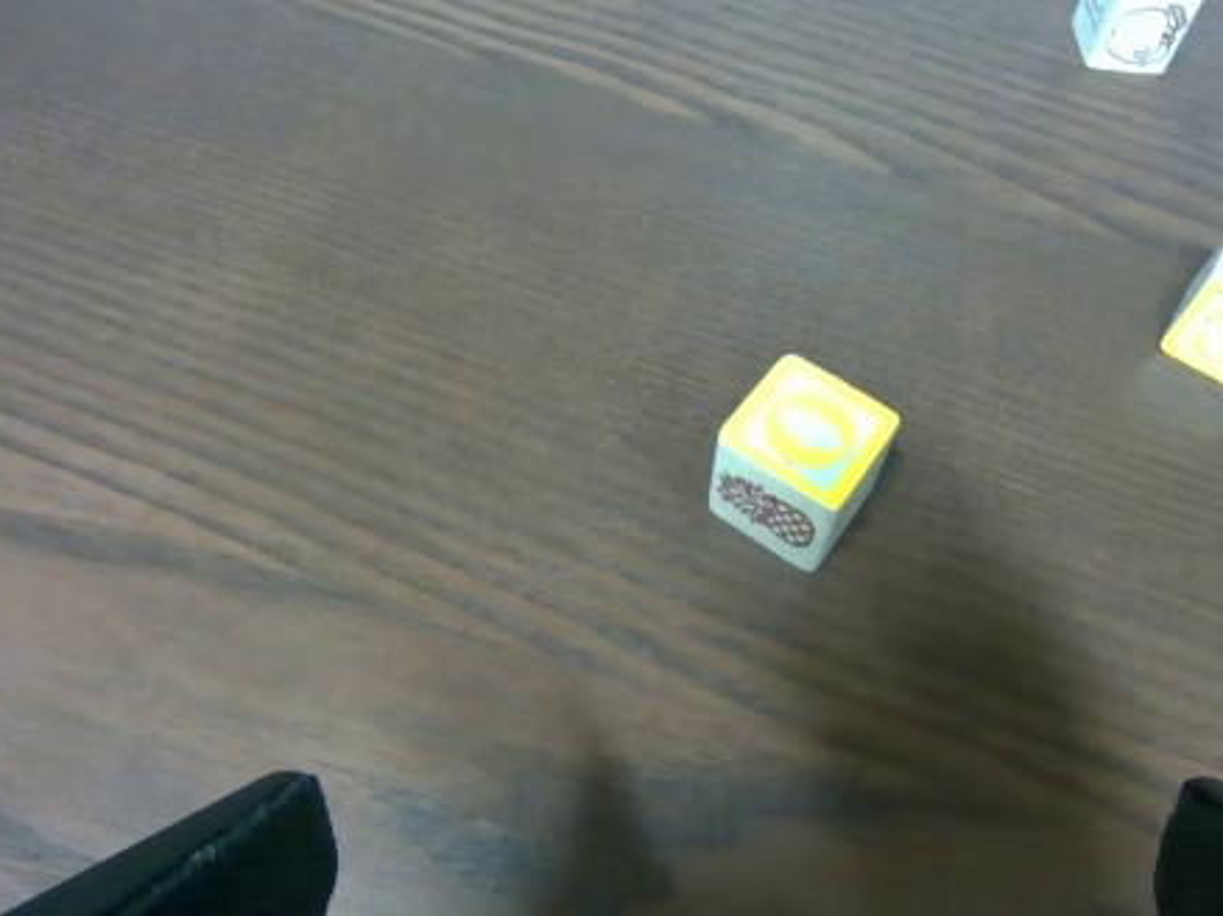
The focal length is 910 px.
Zoomed in at the top of this image and scrolling down, which of the cream cube near column 1143, row 51 or the yellow block near column 808, row 428 comes into view first?
a) the cream cube
b) the yellow block
a)
If this photo is mirrored horizontally, which side of the yellow block near column 808, row 428 will the cream cube near column 1143, row 51 be on, right or left?
a) left
b) right
a)
Supposing the image were spun a quarter turn four times, would the yellow block near column 808, row 428 lie to the right or left of the cream cube near column 1143, row 51?
a) left
b) right
a)
